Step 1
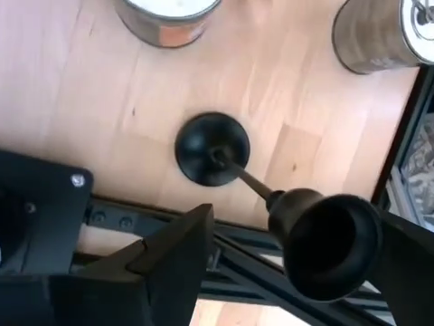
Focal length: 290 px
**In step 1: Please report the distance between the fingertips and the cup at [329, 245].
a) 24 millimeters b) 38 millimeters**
a

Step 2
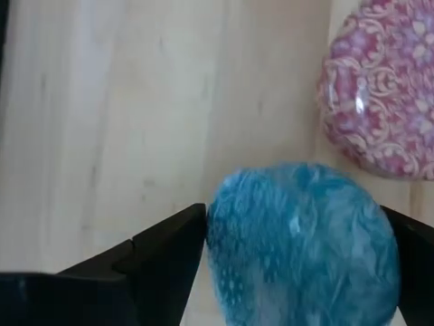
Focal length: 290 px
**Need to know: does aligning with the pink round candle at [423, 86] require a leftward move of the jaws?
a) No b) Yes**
a

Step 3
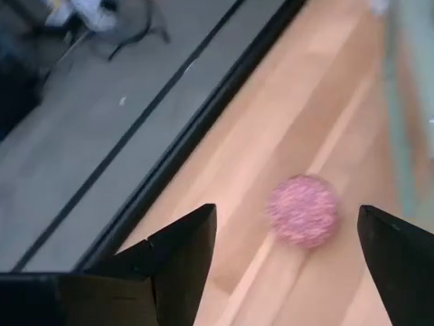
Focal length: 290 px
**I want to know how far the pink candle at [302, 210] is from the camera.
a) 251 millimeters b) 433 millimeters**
a

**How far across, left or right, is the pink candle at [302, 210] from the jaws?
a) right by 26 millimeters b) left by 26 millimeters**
a

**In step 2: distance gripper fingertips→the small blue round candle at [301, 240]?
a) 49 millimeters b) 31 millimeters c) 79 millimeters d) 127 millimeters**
b

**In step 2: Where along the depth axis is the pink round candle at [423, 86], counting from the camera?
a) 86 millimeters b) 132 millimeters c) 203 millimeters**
a

